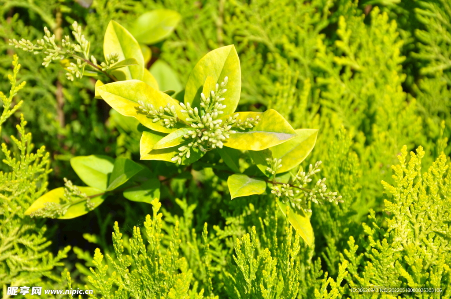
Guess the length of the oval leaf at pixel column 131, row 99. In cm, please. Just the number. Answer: 5.1
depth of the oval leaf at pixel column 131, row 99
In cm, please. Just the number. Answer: 23.6
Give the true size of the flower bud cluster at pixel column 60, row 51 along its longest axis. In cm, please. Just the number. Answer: 4.9
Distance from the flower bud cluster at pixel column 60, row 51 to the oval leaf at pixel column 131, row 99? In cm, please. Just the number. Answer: 4.8
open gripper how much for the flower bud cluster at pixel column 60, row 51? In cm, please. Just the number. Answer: 3.1
